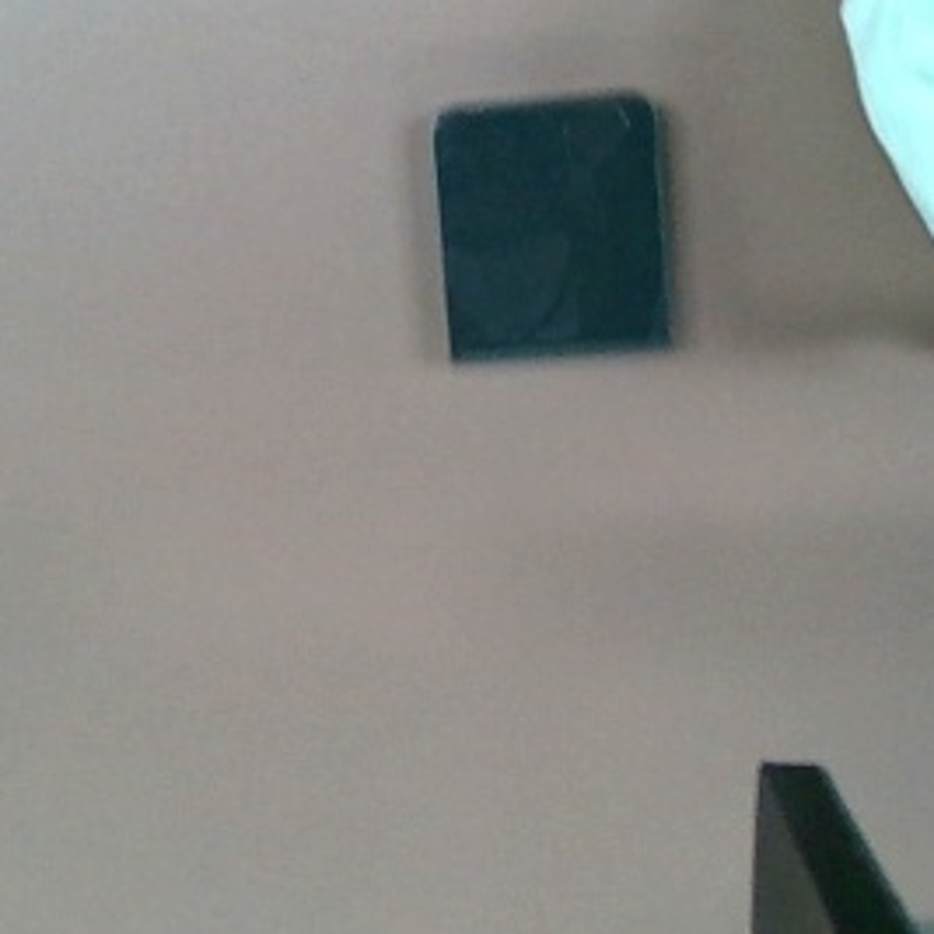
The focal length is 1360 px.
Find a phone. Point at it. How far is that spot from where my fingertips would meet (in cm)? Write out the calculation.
Where the fingertips would meet: pixel (370, 795), depth ≈ 16.4 cm
Phone: pixel (550, 225), depth ≈ 42.9 cm
Ahead = object depth - fingertip depth = 42.9 - 16.4 = 26.5 cm
Right of the fingertips ≈ 3.9 cm
Down from the fingertips ≈ -8.4 cm
Straight-line distance = √(ahead² + right² + down²) = √(26.5² + 3.9² + (-8.4)²) = 28.1 cm
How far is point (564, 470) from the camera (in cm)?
45.6
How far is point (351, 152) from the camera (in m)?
0.441
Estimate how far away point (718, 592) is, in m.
0.461
